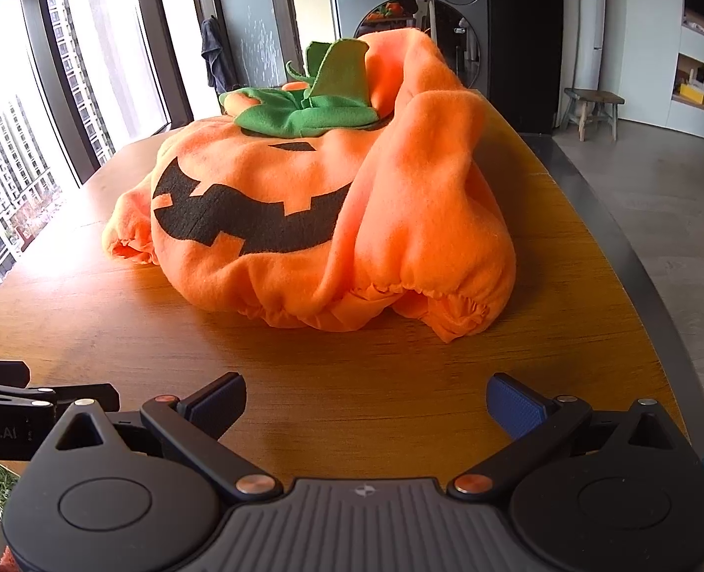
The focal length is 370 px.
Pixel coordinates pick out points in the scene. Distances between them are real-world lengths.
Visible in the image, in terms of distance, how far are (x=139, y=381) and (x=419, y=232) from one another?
0.20m

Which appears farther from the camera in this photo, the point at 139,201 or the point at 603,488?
the point at 139,201

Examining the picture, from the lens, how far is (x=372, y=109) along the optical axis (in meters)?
0.36

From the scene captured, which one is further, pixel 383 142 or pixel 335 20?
pixel 335 20

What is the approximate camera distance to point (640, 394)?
15.5 centimetres

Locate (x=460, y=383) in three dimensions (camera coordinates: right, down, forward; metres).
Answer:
(0.057, 0.052, 0.185)

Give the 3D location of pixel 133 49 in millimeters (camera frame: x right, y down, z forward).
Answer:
(-1095, -1174, 1318)

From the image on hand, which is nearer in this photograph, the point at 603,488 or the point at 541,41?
the point at 603,488

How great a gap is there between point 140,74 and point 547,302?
2011 millimetres

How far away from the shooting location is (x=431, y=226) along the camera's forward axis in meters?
0.15

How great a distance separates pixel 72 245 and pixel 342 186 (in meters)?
0.35

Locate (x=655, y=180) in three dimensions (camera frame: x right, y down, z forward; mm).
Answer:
(1370, -489, 1214)

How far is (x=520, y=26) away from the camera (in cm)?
115.1

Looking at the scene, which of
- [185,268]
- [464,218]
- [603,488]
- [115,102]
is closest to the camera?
[603,488]

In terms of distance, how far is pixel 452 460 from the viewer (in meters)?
0.16

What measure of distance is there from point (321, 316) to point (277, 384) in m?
0.05

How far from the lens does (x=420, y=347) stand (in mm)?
206

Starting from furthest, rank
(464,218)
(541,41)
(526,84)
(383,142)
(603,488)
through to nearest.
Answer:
(526,84), (541,41), (383,142), (464,218), (603,488)

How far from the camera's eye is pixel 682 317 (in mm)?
750

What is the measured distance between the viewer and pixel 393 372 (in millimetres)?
197

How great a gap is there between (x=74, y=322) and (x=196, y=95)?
1.71m

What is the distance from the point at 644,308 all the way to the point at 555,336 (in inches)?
35.45

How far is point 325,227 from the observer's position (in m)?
0.24
